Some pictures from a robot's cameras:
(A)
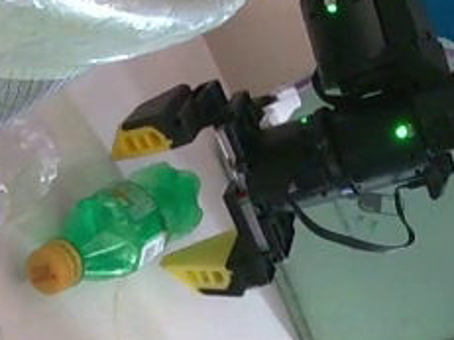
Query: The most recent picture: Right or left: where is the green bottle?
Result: left
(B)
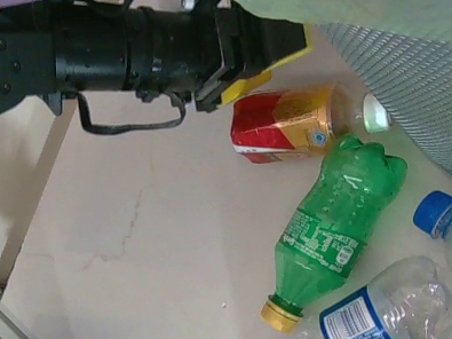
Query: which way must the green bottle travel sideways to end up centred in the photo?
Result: left
